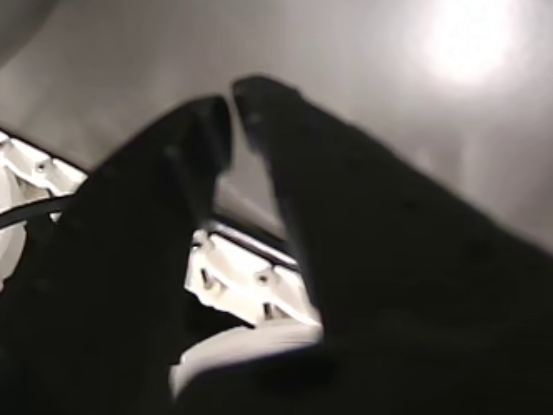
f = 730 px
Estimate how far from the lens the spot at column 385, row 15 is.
Roughly 14 cm.

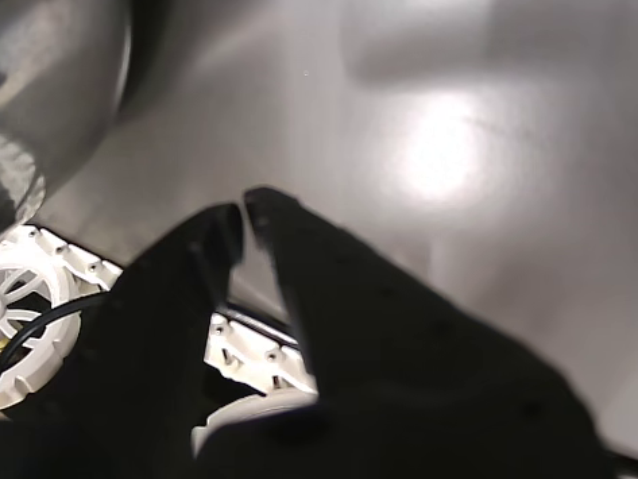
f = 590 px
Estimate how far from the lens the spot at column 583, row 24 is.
Roughly 9 cm.

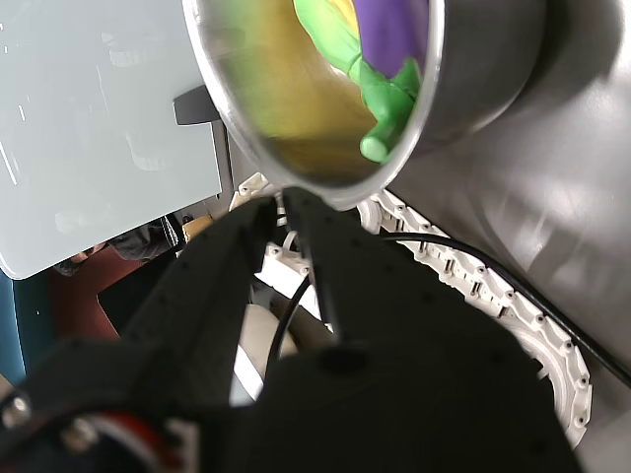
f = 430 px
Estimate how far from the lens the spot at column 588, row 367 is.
Roughly 20 cm.

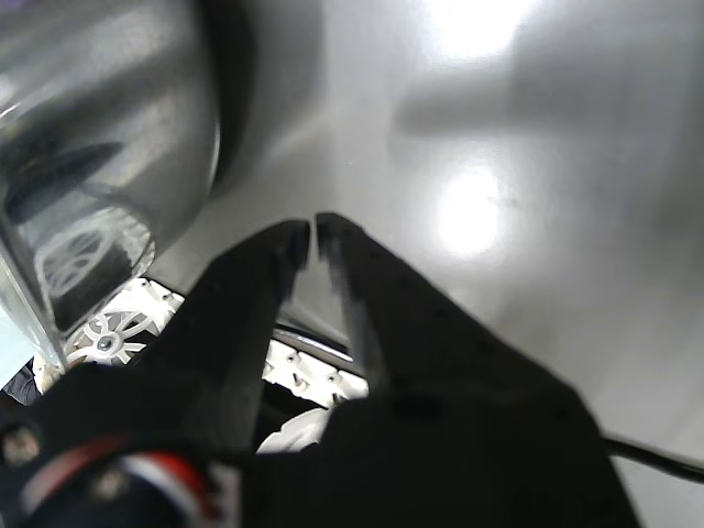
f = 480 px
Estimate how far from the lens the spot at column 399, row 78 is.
Roughly 12 cm.

